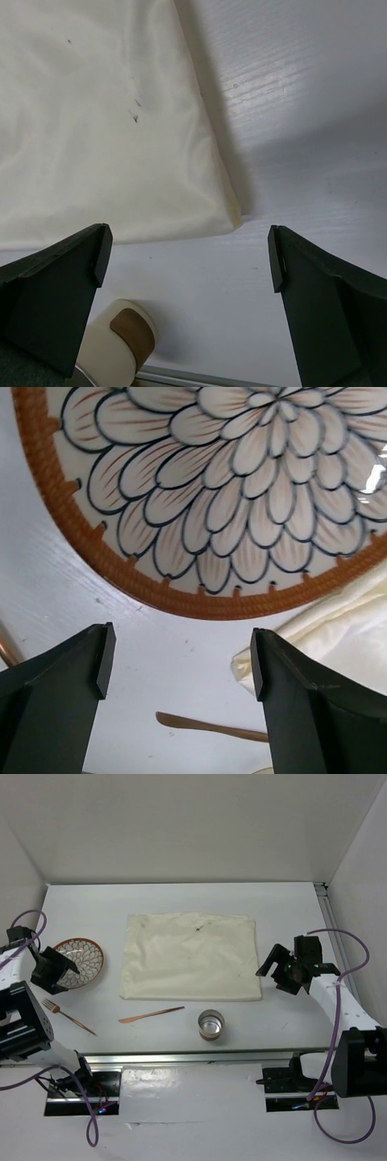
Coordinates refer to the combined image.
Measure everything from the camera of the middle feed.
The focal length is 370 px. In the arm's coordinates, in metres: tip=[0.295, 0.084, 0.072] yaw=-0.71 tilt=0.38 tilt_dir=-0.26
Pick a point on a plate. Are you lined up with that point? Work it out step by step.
Plate: pixel (260, 469)
Where the gripper would land: (163, 594)
Offset right in the image ≈ 0.056 m
Offset up in the image ≈ 0.042 m
Image right, in the arm's axes = (cos(yaw), sin(yaw)) = (cos(-0.71), sin(-0.71)) = (0.758, -0.652)
Image up, in the arm's axes = (-sin(yaw), cos(yaw)) = (0.652, 0.758)
Move = offset right × image right + offset up × image up = 0.056 × (0.758, -0.652) + 0.042 × (0.652, 0.758) = (0.070, -0.005) m
Goal = tip + move = (0.295, 0.084) + (0.070, -0.005) = (0.365, 0.079) m
Length of the move = √(0.070² + (-0.005)²) = 0.070 m
Lined up (within 0.02 m)? 0.070 ≥ 0.02, so no
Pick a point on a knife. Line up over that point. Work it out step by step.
Knife: pixel (209, 727)
Where the gripper would land: (163, 594)
Offset right in the image ≈ 0.047 m
Offset up in the image ≈ -0.223 m
Image right, in the arm's axes = (cos(yaw), sin(yaw)) = (cos(-0.71), sin(-0.71)) = (0.758, -0.652)
Image up, in the arm's axes = (-sin(yaw), cos(yaw)) = (0.652, 0.758)
Move = offset right × image right + offset up × image up = 0.047 × (0.758, -0.652) + (-0.223) × (0.652, 0.758) = (-0.110, -0.200) m
Goal = tip + move = (0.295, 0.084) + (-0.110, -0.200) = (0.185, -0.116) m
Length of the move = √((-0.110)² + (-0.200)²) = 0.228 m
Lined up already (within 0.02 m)? 0.228 ≥ 0.02, so no
